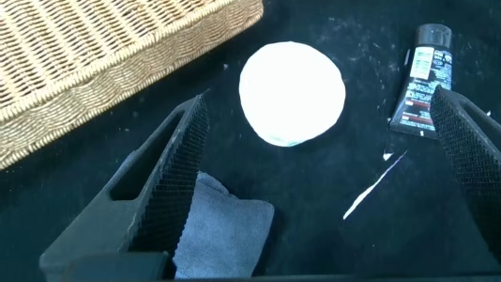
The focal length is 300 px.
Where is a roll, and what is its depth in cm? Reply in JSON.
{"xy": [292, 93], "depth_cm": 29.3}
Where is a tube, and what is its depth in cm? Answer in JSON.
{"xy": [424, 80], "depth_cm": 33.8}
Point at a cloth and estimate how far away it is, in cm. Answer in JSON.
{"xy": [220, 240], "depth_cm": 23.1}
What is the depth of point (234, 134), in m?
0.306
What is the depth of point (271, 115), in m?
0.284
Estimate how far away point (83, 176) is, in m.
0.268
